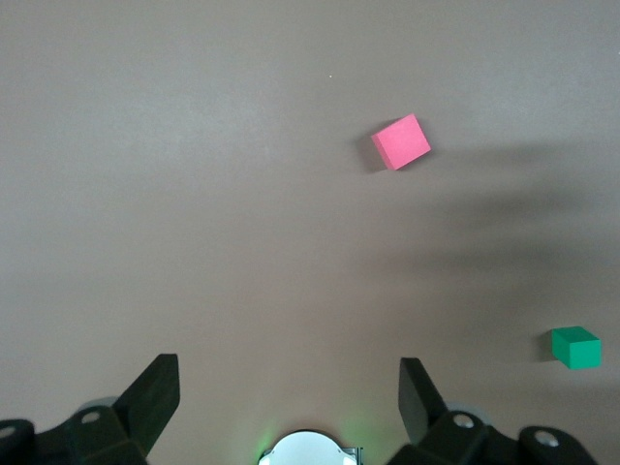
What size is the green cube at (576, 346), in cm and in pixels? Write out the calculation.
Actual span: about 7.1 cm
Edge pixels: (576, 326), (576, 368)
Span in the image = 368 - 326 = 42 px
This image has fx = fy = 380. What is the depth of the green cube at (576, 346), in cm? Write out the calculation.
Distance = focal length * actual span / span in the image = 380 * 7.1 / 42 = 64.2 cm
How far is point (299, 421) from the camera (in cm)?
70.8
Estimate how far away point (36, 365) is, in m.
0.70
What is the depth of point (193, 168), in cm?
61.7
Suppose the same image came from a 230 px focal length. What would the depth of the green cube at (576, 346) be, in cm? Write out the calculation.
Distance = focal length * actual span / span in the image = 230 * 7.1 / 42 = 38.9 cm
